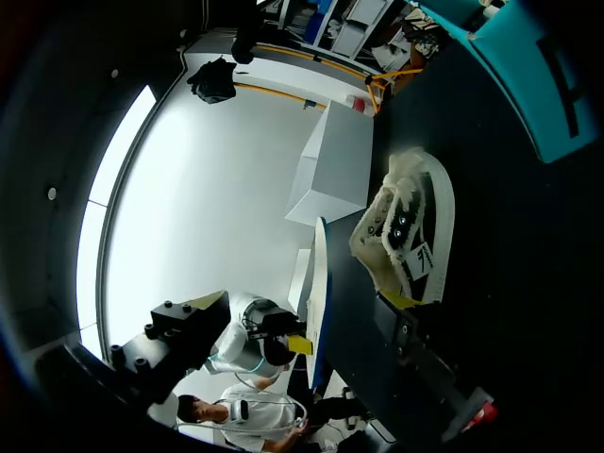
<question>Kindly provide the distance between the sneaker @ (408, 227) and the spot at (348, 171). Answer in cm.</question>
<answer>~28.7 cm</answer>
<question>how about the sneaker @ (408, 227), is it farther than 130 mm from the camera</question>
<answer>Yes</answer>
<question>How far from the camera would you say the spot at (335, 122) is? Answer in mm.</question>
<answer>~467 mm</answer>
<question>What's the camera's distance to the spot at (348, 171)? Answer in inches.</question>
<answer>~17.8 in</answer>
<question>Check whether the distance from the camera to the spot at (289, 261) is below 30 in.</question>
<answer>No</answer>
